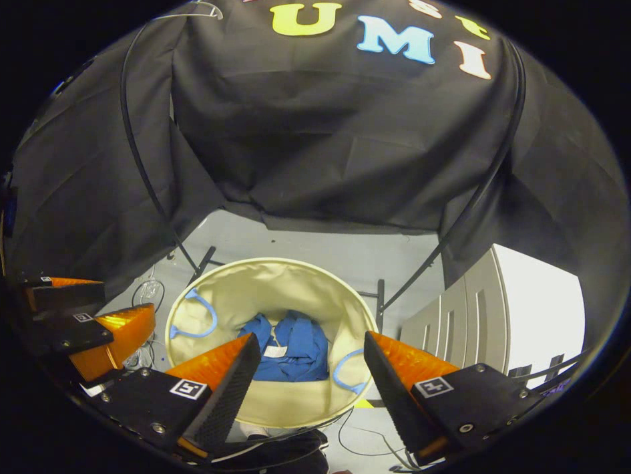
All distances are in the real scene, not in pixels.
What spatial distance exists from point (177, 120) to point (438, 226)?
1.358m

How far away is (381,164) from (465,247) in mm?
650

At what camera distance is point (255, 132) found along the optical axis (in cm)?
69.9

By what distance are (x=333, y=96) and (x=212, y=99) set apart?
46.6 centimetres

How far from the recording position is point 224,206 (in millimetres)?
879

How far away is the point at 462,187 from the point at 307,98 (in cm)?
81.1

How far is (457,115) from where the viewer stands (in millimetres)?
617

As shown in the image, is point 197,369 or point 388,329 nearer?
point 197,369

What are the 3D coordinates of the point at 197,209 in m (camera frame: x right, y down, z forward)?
(-0.536, -0.145, 0.866)

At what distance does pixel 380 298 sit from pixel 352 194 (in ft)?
1.650

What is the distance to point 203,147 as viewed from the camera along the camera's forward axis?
0.719m

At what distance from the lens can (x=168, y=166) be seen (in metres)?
0.699

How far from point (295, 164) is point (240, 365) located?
2.631ft

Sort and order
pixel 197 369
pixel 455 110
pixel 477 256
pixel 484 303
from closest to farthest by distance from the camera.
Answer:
pixel 197 369
pixel 484 303
pixel 455 110
pixel 477 256

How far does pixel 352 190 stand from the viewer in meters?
0.865

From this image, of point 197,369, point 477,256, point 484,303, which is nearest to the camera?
point 197,369

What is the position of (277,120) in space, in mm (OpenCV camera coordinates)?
(-138, -491, 673)

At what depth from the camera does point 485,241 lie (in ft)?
2.668

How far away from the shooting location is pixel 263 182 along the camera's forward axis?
0.832 meters

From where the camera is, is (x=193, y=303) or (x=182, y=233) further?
(x=182, y=233)

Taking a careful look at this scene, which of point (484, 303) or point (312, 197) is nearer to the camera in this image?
point (484, 303)

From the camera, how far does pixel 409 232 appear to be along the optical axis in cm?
101.8

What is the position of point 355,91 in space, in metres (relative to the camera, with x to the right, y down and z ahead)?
(0.151, -0.615, 0.608)
